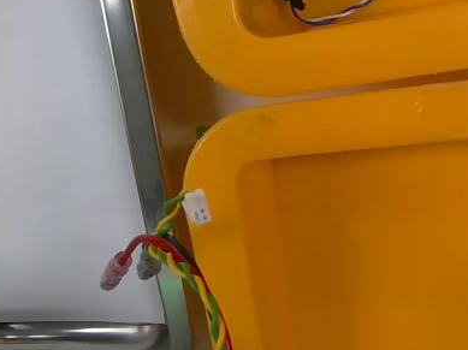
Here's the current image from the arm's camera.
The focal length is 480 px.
depth to the white plug at (196, 206): 14.1 cm
longest extent of the white plug at (196, 206): 1.1 cm
